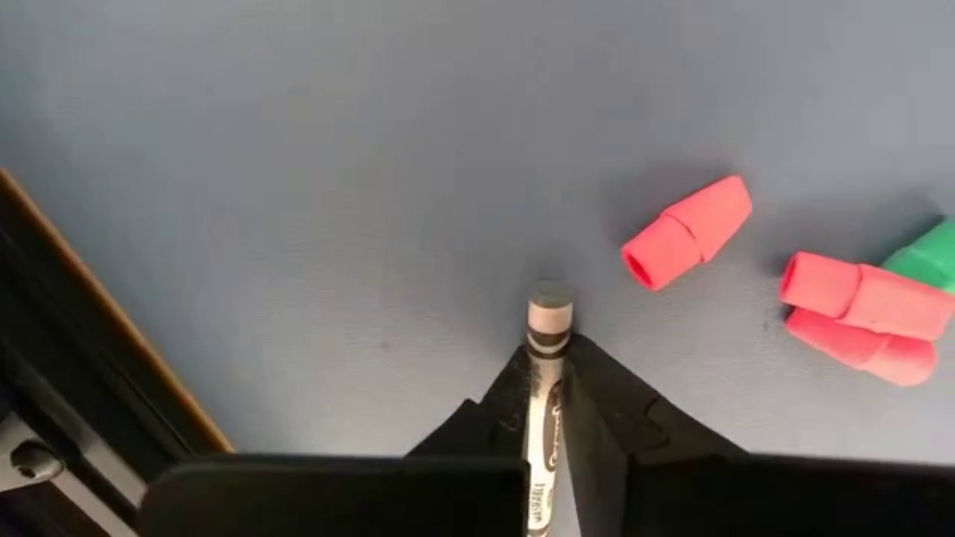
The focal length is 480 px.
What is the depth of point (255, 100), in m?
0.08
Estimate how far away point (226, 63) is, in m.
0.08
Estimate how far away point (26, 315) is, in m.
0.10
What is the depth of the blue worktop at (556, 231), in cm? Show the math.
Actual size ~ 16.5 cm
Opposite edges: (64, 231), (903, 231)
Size in the image = 903 - 64 = 839 px
Depth = focal length * actual size / size in the image = 480 * 16.5 / 839 = 9.4 cm
